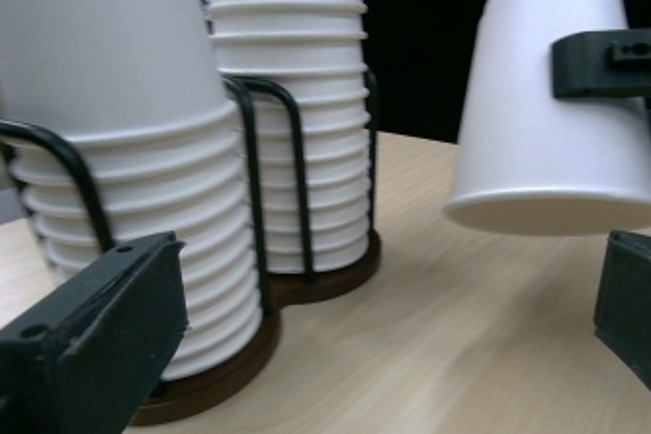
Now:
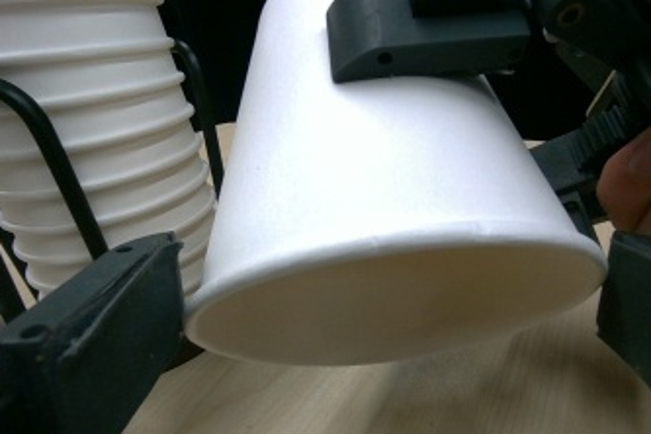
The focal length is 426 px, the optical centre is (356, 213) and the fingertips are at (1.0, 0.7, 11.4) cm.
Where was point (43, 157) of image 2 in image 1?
[293, 137]
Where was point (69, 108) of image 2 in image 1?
[309, 107]
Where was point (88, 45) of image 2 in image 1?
[324, 68]
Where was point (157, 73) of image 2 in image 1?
[355, 89]
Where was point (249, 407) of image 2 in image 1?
[389, 330]
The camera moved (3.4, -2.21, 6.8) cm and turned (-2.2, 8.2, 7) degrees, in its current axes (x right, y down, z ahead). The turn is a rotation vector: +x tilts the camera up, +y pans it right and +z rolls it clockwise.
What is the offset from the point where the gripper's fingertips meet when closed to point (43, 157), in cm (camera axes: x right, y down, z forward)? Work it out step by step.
Match in image 1: (293, 137)
Lens distortion: small
Without the rotation = (293, 137) rotated by (2.2, -8.2, -7) degrees = (218, 130)
Parallax in x = 218 - 43 = 175 px
Pixels from centre = 218 - 356 = -138 px
Depth = (focal length · move right - pixels from centre · move ahead) / parallax = (426 · 3.4 - (-138) · 6.8) / 175 = (1448.4 - (-938.4)) / 175 = 2386.8 / 175 = 13.6 cm
Right of the camera = (x - centre x) · depth / focal length = (43 - 356) · 13.6 / 426 = -10.0 cm
Down from the camera = (y - centre y) · depth / focal length = (157 - 213) · 13.6 / 426 = -1.8 cm
From the fingertips = (right, down, depth) - fingertips = (-10.0, -1.8, 13.6) - (1.0, 0.7, 11.4) = (-11.0, -2.5, 2.2) cm
Would closing now pinch that exact spot? no
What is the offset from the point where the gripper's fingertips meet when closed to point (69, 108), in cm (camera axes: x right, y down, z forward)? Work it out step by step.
Match in image 1: (309, 107)
Lens distortion: small
Without the rotation = (309, 107) rotated by (2.2, -8.2, -7) degrees = (231, 97)
Parallax in x = 231 - 69 = 162 px
Pixels from centre = 231 - 356 = -125 px
Depth = (focal length · move right - pixels from centre · move ahead) / parallax = (426 · 3.4 - (-125) · 6.8) / 162 = (1448.4 - (-850)) / 162 = 2298.4 / 162 = 14.2 cm
Right of the camera = (x - centre x) · depth / focal length = (69 - 356) · 14.2 / 426 = -9.6 cm
Down from the camera = (y - centre y) · depth / focal length = (108 - 213) · 14.2 / 426 = -3.5 cm
From the fingertips = (right, down, depth) - fingertips = (-9.6, -3.5, 14.2) - (1.0, 0.7, 11.4) = (-10.6, -4.2, 2.8) cm
Would closing now pinch that exact spot? no
